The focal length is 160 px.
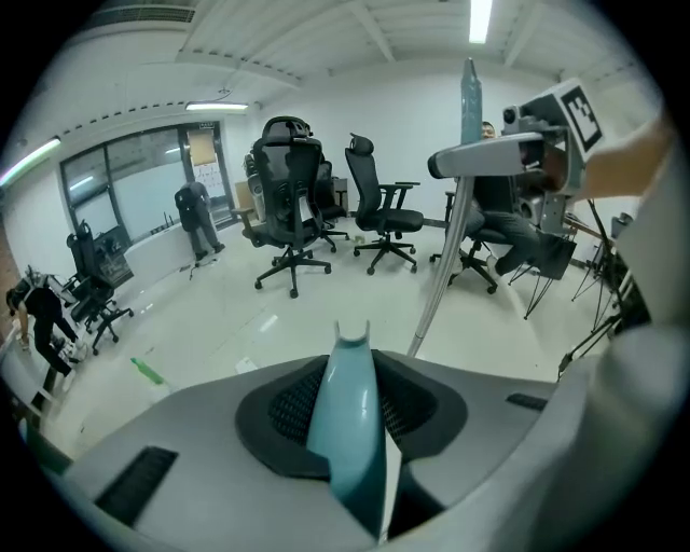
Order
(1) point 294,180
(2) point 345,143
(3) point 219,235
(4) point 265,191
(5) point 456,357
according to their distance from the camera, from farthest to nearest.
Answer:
(3) point 219,235 → (2) point 345,143 → (1) point 294,180 → (4) point 265,191 → (5) point 456,357

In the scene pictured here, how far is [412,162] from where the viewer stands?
2.096 m

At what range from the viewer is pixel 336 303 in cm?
110.3

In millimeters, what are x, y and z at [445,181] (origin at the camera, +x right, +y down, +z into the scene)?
(1436, -1361, 2024)

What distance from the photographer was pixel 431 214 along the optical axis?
238.7 centimetres

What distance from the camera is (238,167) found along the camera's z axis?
2.934 metres

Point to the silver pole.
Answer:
(442, 271)

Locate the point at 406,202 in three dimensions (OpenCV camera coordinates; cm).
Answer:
(95.0, -116.6, 246.5)

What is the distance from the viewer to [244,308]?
1068 mm

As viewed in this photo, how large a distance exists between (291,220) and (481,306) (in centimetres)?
145.6

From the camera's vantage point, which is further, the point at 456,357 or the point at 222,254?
the point at 222,254

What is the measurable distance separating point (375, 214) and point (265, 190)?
89.6 centimetres

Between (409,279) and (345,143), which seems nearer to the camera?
(409,279)

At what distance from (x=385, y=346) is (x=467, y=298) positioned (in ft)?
2.510

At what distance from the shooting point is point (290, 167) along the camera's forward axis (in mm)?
864

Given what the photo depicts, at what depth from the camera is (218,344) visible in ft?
2.626

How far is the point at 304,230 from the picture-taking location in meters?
1.066

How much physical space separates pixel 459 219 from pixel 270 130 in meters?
1.060
